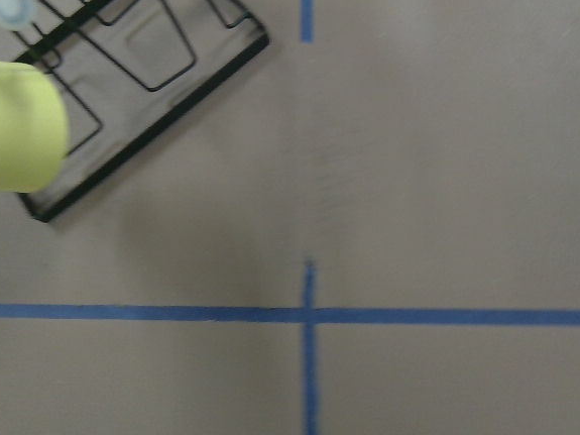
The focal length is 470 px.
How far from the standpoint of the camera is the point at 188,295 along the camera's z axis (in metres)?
0.320

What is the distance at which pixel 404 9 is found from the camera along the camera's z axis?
364mm

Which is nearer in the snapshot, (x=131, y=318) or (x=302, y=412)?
(x=302, y=412)

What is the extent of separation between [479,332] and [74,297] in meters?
0.273

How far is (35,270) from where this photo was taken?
33.9cm

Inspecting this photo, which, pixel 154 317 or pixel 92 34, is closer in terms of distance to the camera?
pixel 154 317

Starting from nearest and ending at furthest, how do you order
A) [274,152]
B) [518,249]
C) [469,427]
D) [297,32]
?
[469,427] < [518,249] < [274,152] < [297,32]

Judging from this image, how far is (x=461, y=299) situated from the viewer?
0.979ft

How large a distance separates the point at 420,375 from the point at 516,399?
0.188 feet

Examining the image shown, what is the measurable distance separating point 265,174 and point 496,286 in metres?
0.172

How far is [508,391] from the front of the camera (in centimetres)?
28.0

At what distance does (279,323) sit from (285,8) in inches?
9.74

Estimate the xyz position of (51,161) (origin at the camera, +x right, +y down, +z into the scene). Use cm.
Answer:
(-13.1, -3.1, 25.9)

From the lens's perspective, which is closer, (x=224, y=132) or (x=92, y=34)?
(x=224, y=132)

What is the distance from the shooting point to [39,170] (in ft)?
0.846

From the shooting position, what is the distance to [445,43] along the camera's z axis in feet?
1.153

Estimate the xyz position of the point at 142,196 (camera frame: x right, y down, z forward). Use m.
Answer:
(-0.108, -0.016, 0.345)

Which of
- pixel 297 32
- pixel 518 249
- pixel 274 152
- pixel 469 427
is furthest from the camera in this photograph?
pixel 297 32

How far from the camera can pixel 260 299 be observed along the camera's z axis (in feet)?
1.030

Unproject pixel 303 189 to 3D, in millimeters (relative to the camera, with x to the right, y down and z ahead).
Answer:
(9, -20, 332)

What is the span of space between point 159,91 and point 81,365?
0.682ft

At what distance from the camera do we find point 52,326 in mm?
326

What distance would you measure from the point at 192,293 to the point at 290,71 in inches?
7.14
